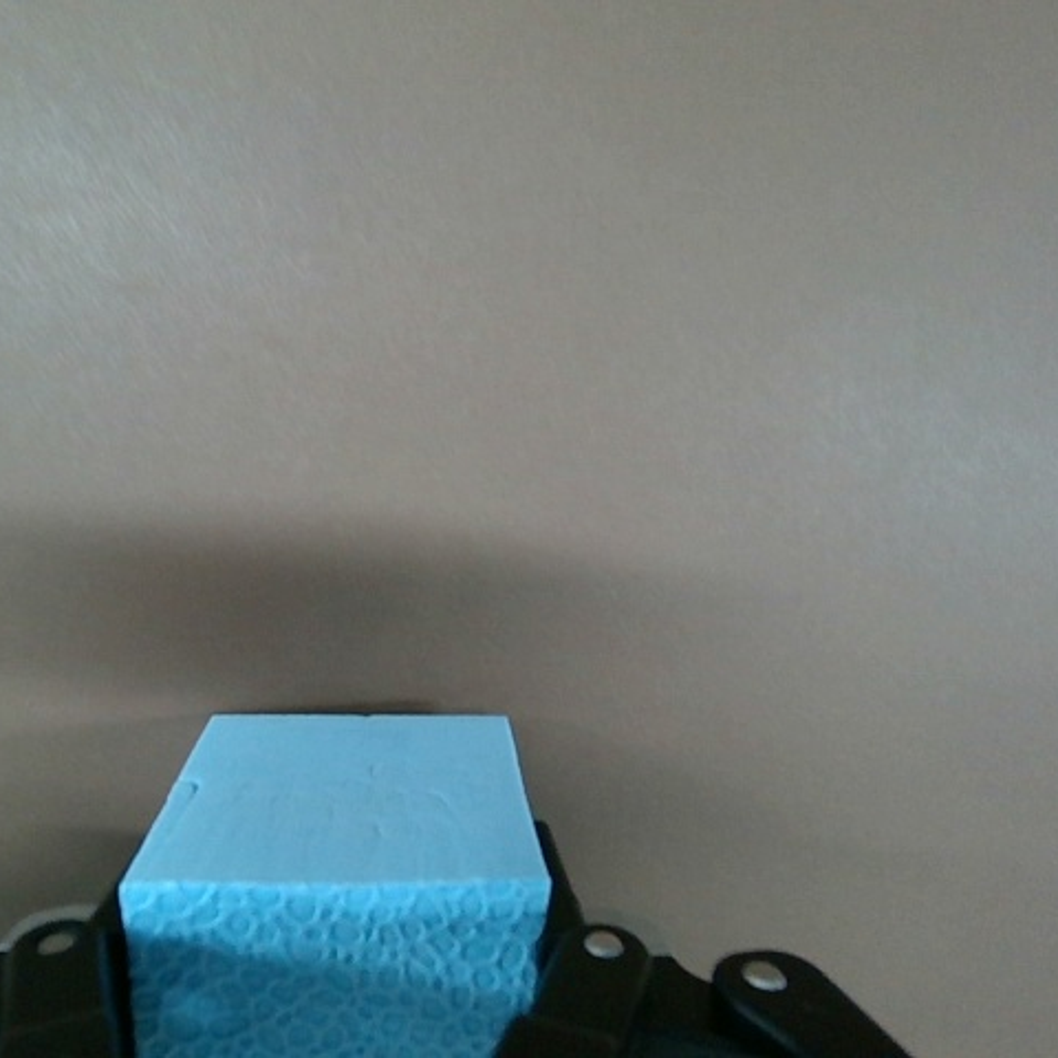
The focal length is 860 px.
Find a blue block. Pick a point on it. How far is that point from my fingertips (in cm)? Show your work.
Where the fingertips would meet: at (352, 861), depth ≈ 16.4 cm
Blue block: at (338, 887), depth ≈ 11.3 cm
Forward = object depth − fingertip depth = 11.3 − 16.4 = -5.1 cm
Right of the fingertips ≈ 0.1 cm
Down from the fingertips ≈ -1.6 cm
Distance = √(forward² + right² + down²) = √((-5.1)² + 0.1² + (-1.6)²) = 5.3 cm
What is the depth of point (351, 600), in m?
0.170
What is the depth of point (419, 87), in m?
0.154
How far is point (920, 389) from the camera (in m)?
0.184
